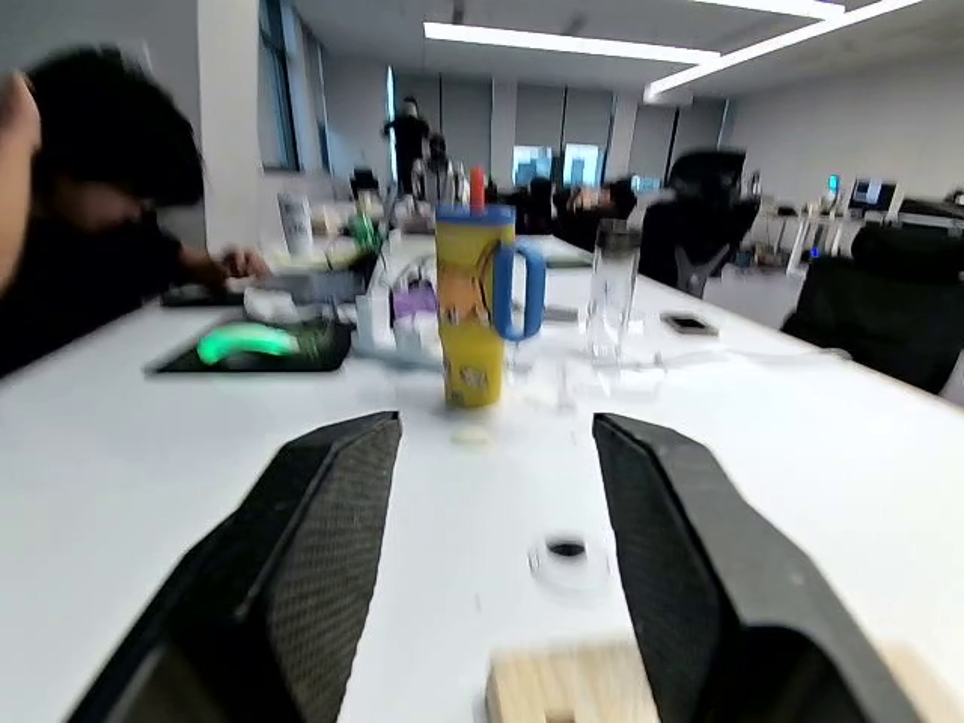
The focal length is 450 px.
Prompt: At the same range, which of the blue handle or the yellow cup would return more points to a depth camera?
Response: the yellow cup

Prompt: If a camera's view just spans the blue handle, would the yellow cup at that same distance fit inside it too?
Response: no

